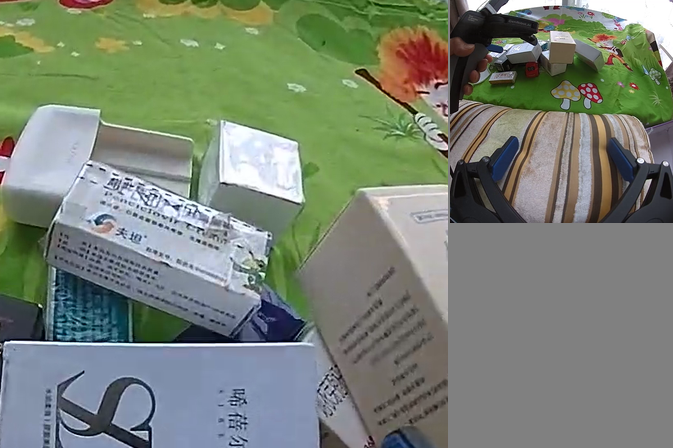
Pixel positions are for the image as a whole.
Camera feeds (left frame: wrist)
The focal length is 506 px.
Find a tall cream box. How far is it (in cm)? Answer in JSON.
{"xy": [439, 330], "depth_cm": 12.3}
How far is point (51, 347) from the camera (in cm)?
12.8
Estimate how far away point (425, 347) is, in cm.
12.7
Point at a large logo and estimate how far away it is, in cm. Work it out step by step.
Pixel: (123, 414)
Edges: (55, 419), (152, 420)
Apparent span = sqrt((152 - 55)**2 + (420 - 419)**2) = 97 px
True span ~ 2.4 cm
Distance from the camera = focal length * true span / apparent span = 506 * 2.4 / 97 = 12.5 cm
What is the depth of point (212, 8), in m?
0.340
